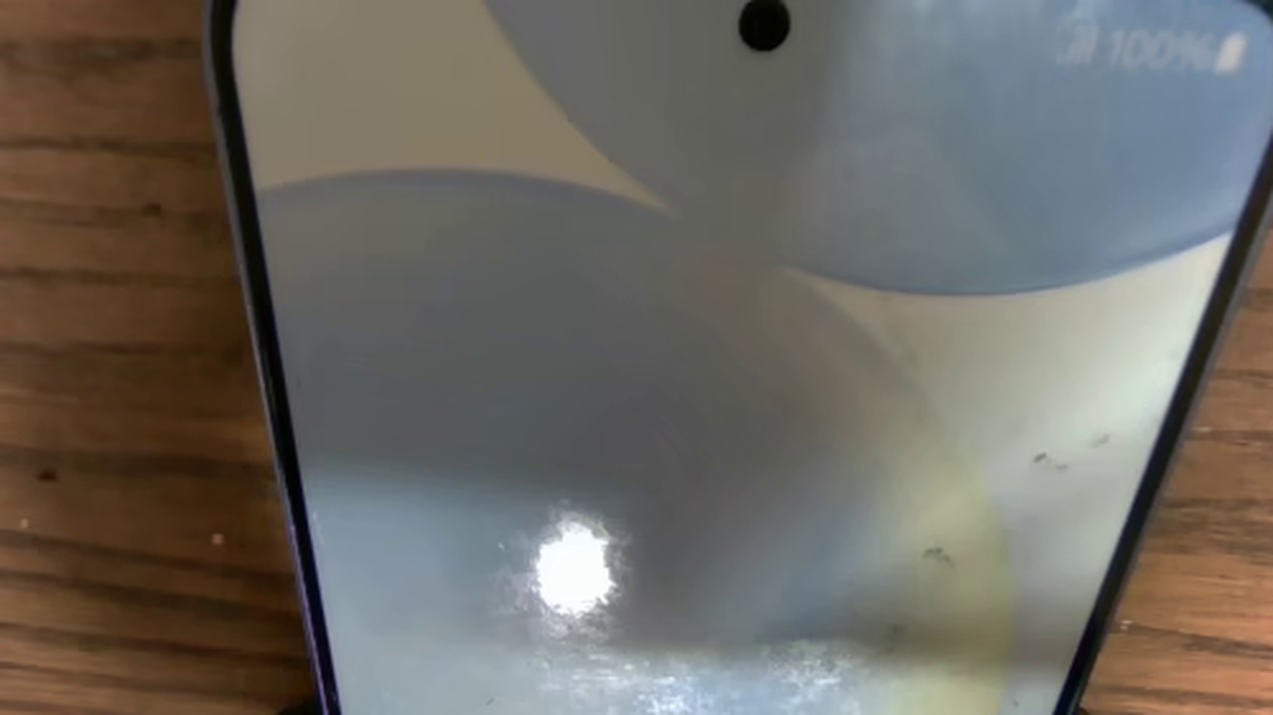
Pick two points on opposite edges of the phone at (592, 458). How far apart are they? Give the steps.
Physical size ≈ 7.3 cm
Edges: (278, 458), (1169, 458)
Apparent size = 1169 − 278 = 891 px
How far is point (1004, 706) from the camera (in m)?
0.080
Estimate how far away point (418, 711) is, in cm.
8.1
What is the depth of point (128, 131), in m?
0.065
